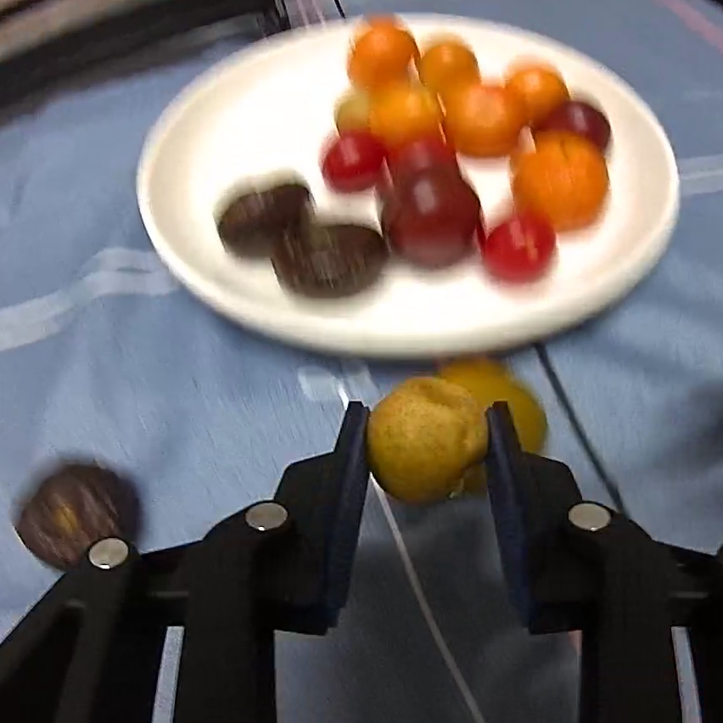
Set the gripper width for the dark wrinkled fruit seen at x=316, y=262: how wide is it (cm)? 2.8
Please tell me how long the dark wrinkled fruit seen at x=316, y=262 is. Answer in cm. 4.3
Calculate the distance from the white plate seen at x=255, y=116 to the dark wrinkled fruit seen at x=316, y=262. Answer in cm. 13.9
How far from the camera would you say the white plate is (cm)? 27.5
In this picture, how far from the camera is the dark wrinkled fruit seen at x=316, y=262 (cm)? 18.5
